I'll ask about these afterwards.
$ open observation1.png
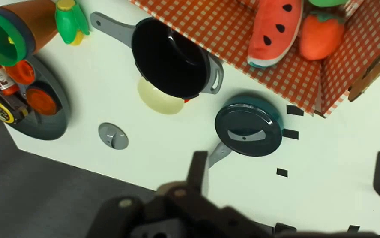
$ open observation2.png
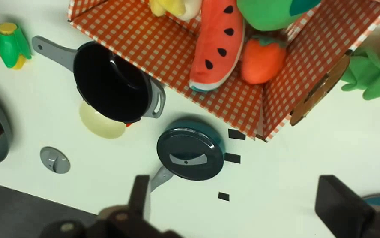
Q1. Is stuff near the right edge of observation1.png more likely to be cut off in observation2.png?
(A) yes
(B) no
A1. B

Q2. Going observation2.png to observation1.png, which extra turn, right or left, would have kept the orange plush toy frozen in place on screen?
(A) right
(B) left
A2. A

